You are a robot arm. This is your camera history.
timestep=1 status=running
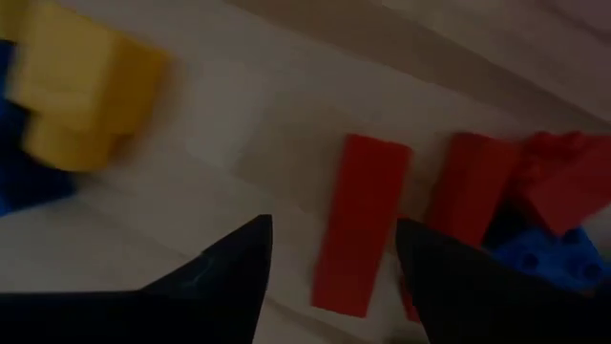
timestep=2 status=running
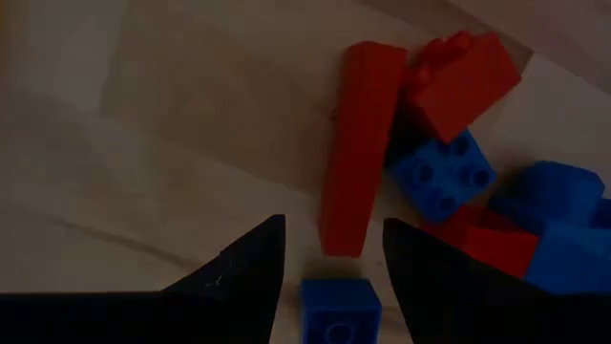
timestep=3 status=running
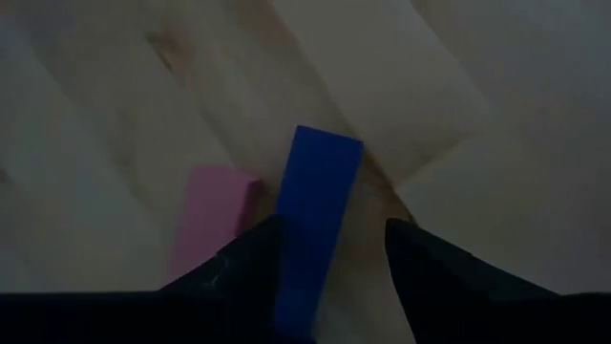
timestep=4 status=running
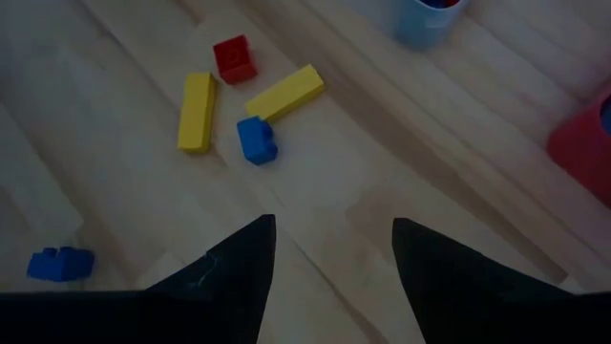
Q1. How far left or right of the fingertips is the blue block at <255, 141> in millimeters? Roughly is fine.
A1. 55 to the left

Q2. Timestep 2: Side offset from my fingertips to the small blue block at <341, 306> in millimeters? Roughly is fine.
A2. 3 to the right

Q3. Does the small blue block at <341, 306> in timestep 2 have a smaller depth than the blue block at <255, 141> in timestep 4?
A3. Yes.

